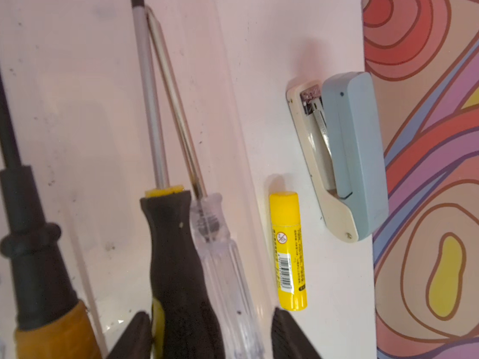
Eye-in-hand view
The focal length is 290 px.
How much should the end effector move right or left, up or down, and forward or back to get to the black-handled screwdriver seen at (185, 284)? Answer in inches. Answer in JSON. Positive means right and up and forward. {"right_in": -0.2, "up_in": 0.5, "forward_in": 0.2}
